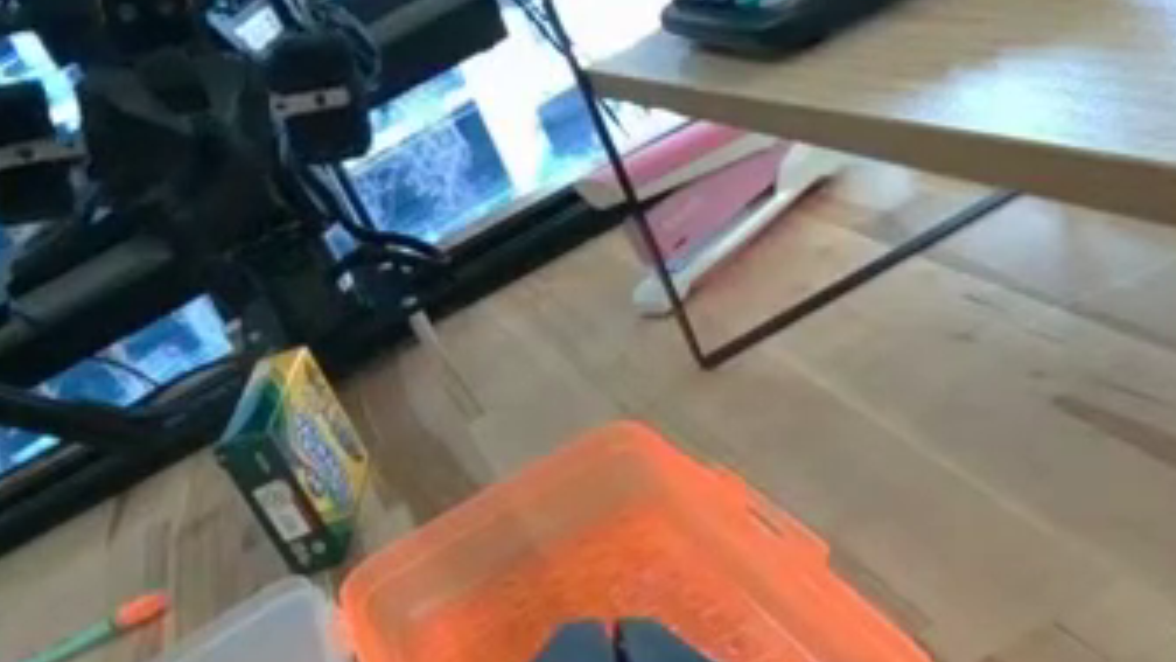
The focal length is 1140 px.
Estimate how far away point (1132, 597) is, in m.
0.312
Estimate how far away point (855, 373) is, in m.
0.472
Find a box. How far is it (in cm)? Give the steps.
Location: (295, 457)
Edges: (248, 380), (347, 545)
Apparent span = √((347 - 248)² + (545 - 380)²) = 192 px
Actual span ≈ 8.9 cm
Depth = focal length × actual span / apparent span = 1140 × 8.9 / 192 = 52.8 cm
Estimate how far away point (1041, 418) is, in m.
0.394
